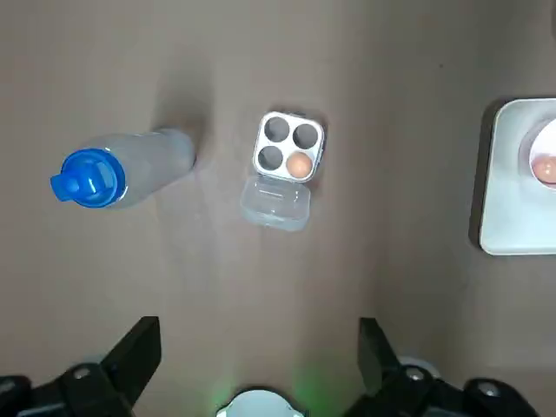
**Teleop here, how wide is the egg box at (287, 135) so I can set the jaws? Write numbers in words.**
four inches

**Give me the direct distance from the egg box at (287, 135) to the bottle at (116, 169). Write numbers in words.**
eleven inches

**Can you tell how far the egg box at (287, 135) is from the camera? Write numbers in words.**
twenty-two inches

